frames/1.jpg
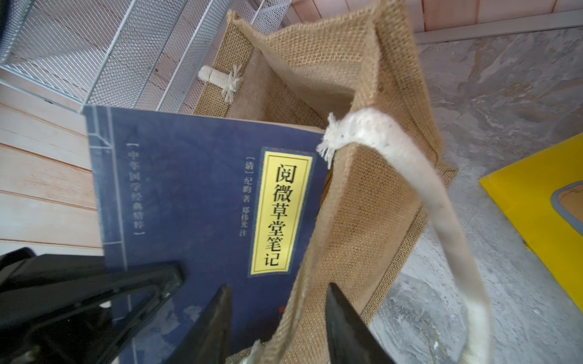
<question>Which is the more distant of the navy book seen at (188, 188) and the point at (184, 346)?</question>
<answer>the navy book seen at (188, 188)</answer>
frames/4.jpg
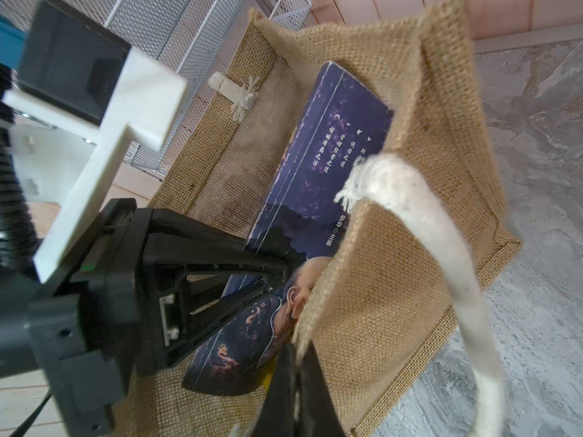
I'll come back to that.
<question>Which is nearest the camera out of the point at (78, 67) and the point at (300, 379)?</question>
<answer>the point at (300, 379)</answer>
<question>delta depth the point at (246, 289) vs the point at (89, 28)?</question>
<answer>~4.8 cm</answer>
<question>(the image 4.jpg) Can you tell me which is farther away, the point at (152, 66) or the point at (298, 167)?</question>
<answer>the point at (298, 167)</answer>
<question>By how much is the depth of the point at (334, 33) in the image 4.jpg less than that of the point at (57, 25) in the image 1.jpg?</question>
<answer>17.7 cm</answer>
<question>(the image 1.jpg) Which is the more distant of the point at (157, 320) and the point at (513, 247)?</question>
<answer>the point at (513, 247)</answer>
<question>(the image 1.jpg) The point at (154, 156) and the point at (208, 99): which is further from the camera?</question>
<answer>the point at (208, 99)</answer>
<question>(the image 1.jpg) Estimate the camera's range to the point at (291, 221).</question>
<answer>~14.1 cm</answer>
